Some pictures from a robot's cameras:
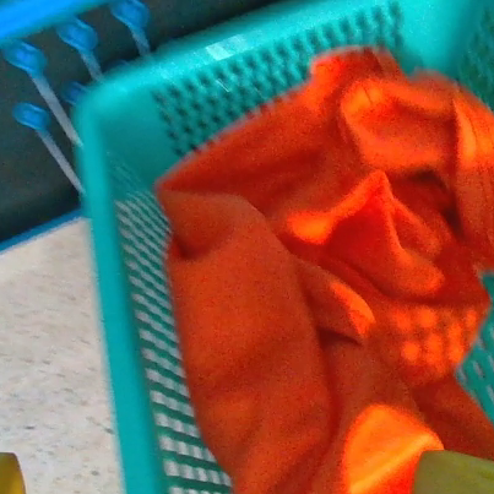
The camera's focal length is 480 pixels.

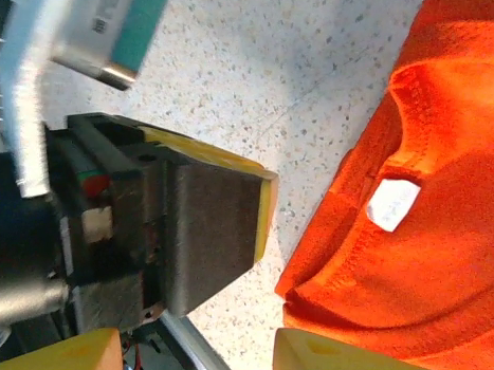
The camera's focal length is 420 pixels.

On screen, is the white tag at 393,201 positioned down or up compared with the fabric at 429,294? Up.
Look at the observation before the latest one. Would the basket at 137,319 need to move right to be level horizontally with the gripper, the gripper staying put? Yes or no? Yes.
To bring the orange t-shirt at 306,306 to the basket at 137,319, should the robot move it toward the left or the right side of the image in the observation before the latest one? Left.
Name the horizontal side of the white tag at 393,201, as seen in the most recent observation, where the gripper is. Left.
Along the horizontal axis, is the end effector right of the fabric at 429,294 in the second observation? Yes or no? No.
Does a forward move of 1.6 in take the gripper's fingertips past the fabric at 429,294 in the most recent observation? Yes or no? No.
